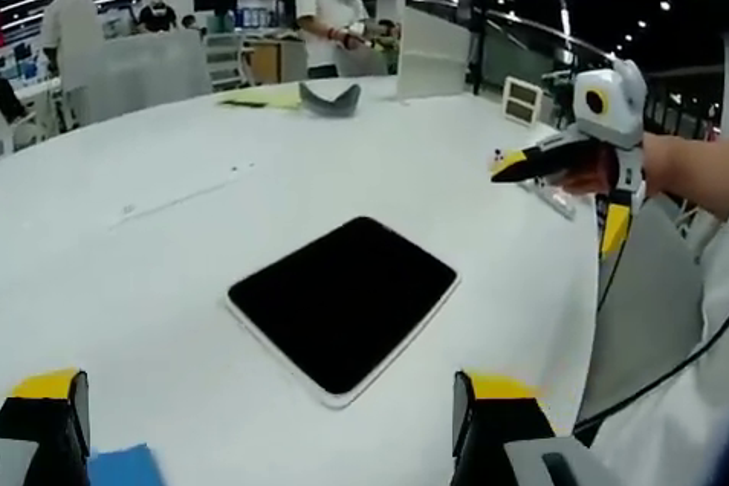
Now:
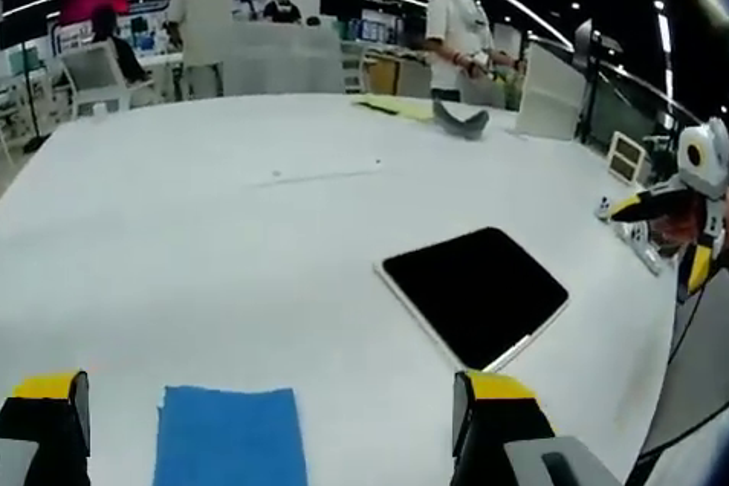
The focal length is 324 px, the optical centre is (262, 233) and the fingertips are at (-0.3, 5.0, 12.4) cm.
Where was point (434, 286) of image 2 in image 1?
[288, 305]
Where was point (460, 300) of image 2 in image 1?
[318, 314]
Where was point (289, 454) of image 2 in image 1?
out of view
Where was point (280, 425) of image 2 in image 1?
[141, 479]
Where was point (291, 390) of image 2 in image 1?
[145, 445]
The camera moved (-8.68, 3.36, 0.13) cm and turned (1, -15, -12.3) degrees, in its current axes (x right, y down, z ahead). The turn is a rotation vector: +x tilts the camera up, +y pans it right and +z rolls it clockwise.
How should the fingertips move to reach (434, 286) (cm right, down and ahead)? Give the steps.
In image 1: (288, 305)
Lens distortion: too large to triangulate
Depth by eye: about 28.8 cm
Right of the camera: about 17.3 cm
Down from the camera: about 5.3 cm
Offset = (right, down, depth) - fingertips = (17.3, 5.3, 28.8) - (-0.3, 5.0, 12.4) = (17.6, 0.3, 16.4) cm
If I closed now, would that point be between the fingertips? no
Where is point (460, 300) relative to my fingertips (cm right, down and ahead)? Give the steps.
In image 1: (318, 314)
Lens distortion: too large to triangulate
Depth by eye: about 27.2 cm
Right of the camera: about 19.6 cm
Down from the camera: about 6.6 cm
Offset = (right, down, depth) - fingertips = (19.6, 6.6, 27.2) - (-0.3, 5.0, 12.4) = (19.9, 1.6, 14.8) cm
If I closed now, would that point be between the fingertips? no
